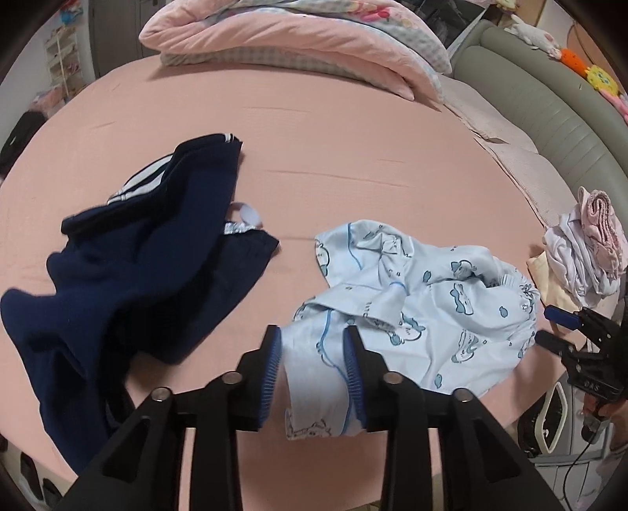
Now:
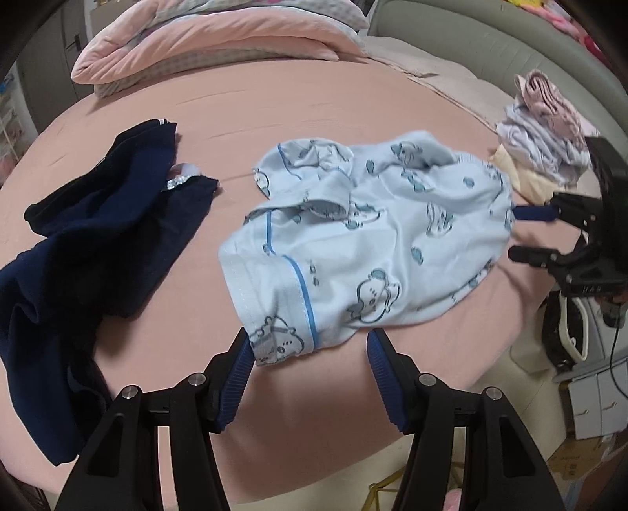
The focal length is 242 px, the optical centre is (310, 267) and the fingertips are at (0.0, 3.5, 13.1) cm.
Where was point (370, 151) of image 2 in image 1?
[431, 257]
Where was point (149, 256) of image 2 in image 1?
[197, 309]
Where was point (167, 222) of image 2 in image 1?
[220, 274]
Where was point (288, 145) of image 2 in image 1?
[357, 226]
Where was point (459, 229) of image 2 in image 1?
[479, 358]
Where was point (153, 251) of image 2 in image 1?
[202, 305]
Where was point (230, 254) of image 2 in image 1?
[289, 349]
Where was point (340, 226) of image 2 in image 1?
[386, 338]
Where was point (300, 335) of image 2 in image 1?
[332, 432]
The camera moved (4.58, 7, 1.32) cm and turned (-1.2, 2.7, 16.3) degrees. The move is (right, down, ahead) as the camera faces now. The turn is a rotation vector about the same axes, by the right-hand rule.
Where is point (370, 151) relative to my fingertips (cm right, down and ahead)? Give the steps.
In image 1: (431, 257)
Lens distortion: too large to triangulate
Estimated depth ≈ 21.9 cm
Right of the camera ≈ 6.0 cm
Down from the camera ≈ -11.7 cm
From the fingertips = (right, down, depth) − fingertips = (6.0, -11.7, 21.9) − (0.0, 3.5, 13.1) = (6.0, -15.2, 8.8) cm
Between the fingers? no
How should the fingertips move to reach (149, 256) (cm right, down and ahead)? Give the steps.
In image 1: (197, 309)
Lens distortion: too large to triangulate
Estimated depth ≈ 17.8 cm
Right of the camera ≈ -14.2 cm
Down from the camera ≈ -1.0 cm
From the fingertips = (right, down, depth) − fingertips = (-14.2, -1.0, 17.8) − (0.0, 3.5, 13.1) = (-14.2, -4.5, 4.7) cm
Between the fingers? no
